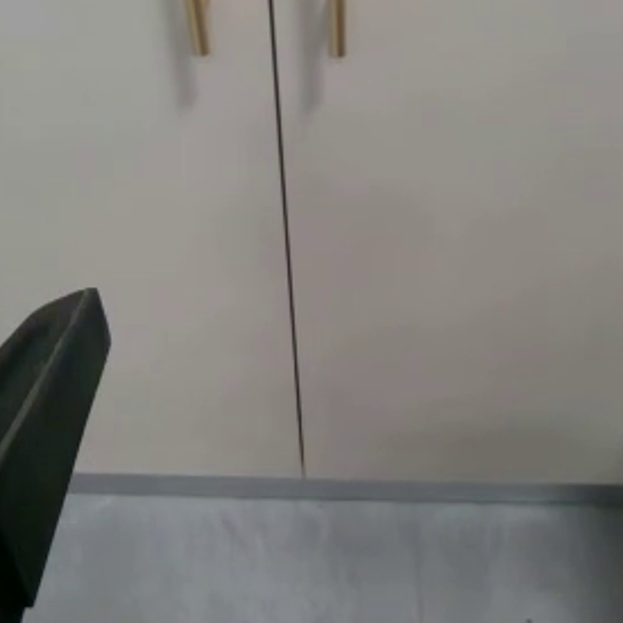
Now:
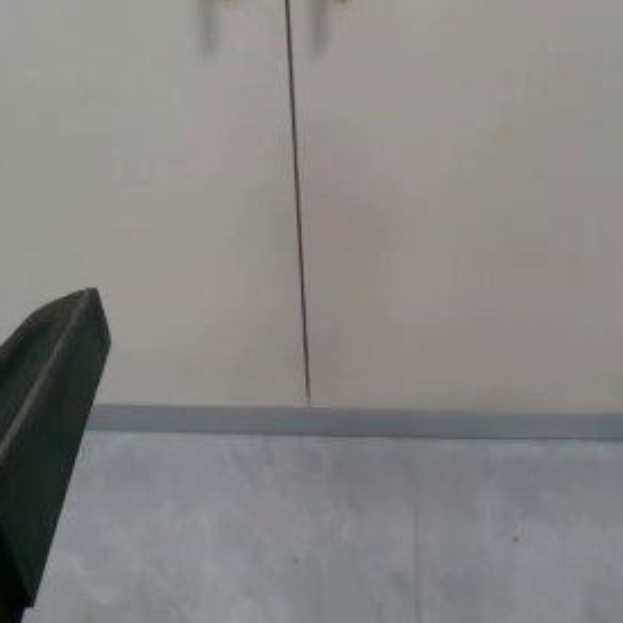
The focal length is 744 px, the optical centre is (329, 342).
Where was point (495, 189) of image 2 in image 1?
[513, 257]
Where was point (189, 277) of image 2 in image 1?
[169, 346]
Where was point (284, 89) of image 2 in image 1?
[272, 149]
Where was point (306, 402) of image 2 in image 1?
[301, 472]
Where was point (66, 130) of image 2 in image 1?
[26, 192]
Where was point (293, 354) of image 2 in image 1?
[286, 425]
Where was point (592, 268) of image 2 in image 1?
[620, 339]
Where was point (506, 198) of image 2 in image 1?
[525, 266]
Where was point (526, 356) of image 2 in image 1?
[544, 428]
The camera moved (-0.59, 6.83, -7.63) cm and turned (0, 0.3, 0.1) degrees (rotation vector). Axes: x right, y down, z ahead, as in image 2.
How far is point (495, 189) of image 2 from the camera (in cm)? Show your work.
Match in image 1: (513, 257)
Lens distortion: small
With the camera's turn undone = (513, 257) rotated by (0, -0.3, -0.1) degrees = (509, 257)
Parallax in y = 257 - 189 = 68 px
Pixels from centre = 257 - 342 = -85 px
Depth = (focal length · move down - pixels from centre · move ahead) / parallax = (744 · 6.83 - (-85) · (-7.63)) / 68 = (5081.52 - 648.55) / 68 = 4432.97 / 68 = 65.2 cm
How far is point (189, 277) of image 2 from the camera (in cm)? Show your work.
Match in image 1: (169, 346)
Lens distortion: small
With the camera's turn undone = (169, 346) rotated by (0, -0.3, -0.1) degrees = (165, 346)
Parallax in y = 346 - 277 = 69 px
Pixels from centre = 346 - 342 = 4 px
Depth = (focal length · move down - pixels from centre · move ahead) / parallax = (744 · 6.83 - 4 · (-7.63)) / 69 = (5081.52 - (-30.52)) / 69 = 5112.04 / 69 = 74.1 cm
